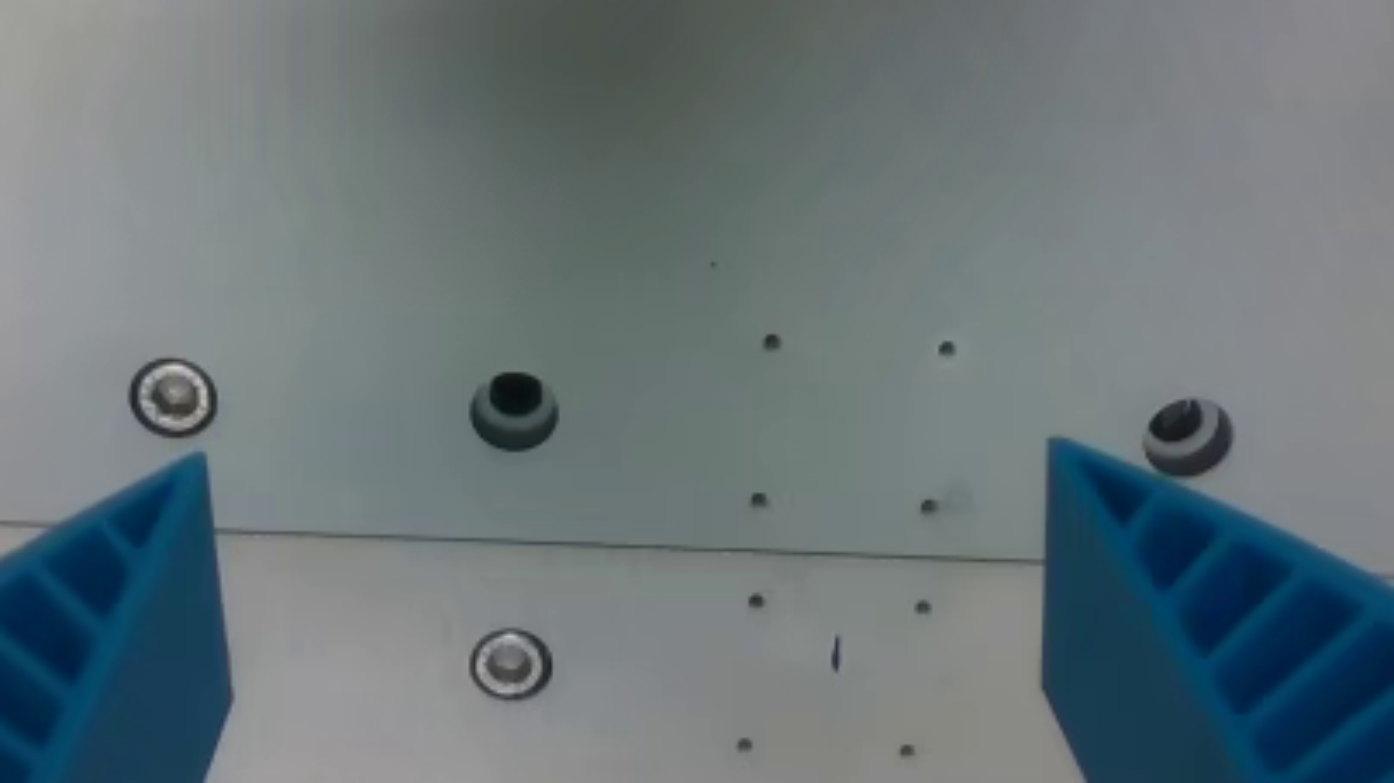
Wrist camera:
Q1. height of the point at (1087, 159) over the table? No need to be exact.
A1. 0 cm

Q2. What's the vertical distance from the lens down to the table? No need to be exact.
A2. 39 cm

